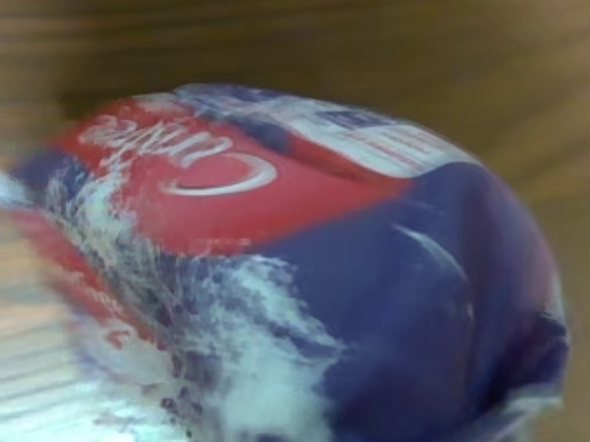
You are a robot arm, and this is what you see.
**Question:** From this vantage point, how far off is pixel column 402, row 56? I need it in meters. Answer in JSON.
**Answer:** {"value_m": 0.218}

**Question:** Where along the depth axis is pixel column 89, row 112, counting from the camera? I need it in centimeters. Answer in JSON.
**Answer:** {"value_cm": 18.3}

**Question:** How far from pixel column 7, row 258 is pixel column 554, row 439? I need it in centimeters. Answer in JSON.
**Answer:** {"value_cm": 23.3}

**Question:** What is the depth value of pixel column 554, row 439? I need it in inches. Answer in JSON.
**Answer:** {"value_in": 9.6}

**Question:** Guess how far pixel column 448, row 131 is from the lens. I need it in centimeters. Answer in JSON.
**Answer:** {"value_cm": 22.4}

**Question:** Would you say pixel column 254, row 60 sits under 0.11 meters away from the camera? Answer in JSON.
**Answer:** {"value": false}

